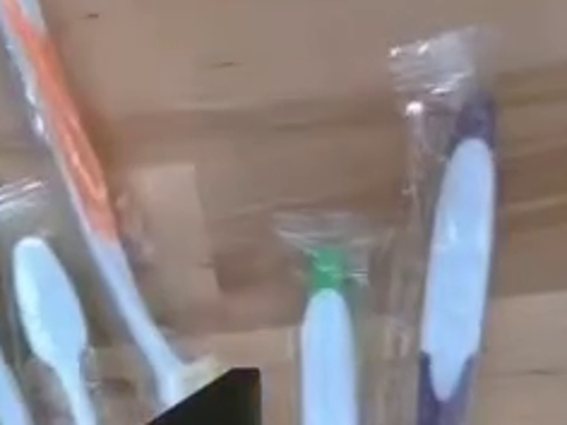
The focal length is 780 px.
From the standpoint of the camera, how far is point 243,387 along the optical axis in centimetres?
10.0

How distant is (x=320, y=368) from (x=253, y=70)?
0.236ft

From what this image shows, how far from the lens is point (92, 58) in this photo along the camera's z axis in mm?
188

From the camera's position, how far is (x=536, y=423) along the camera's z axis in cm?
18.1

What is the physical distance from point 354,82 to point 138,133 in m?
0.053

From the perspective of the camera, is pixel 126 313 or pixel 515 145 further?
pixel 126 313

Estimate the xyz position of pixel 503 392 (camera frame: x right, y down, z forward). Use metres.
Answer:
(0.053, 0.044, 0.182)

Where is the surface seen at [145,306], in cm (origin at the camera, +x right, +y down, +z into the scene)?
(-3.3, 2.3, 19.6)

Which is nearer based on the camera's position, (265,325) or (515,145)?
(515,145)

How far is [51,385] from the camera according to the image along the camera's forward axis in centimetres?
20.6

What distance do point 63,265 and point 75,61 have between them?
49mm

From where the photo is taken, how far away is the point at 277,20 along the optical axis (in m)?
0.177

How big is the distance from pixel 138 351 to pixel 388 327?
6.3 cm

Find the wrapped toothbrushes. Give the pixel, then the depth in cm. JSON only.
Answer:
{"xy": [436, 308], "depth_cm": 18.0}

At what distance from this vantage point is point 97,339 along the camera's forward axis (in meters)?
0.198

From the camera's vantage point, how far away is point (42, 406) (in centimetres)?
20.7

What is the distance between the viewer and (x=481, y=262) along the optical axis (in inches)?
6.89
